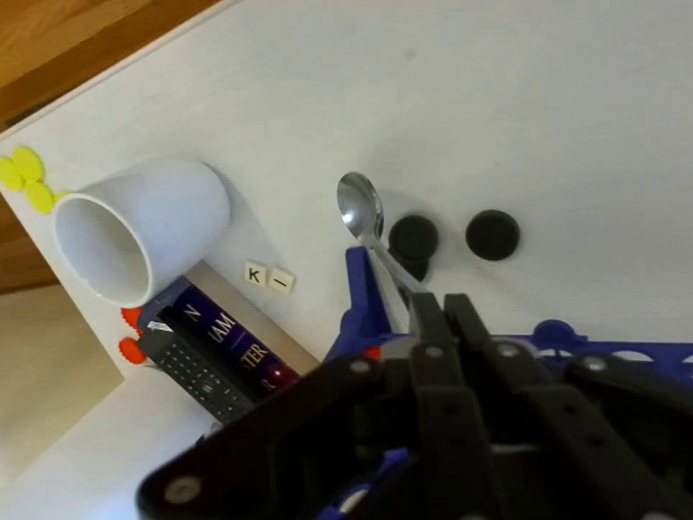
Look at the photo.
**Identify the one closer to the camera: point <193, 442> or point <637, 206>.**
Point <637, 206>

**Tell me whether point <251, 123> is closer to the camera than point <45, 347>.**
Yes

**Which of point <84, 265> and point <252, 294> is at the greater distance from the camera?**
Point <252, 294>

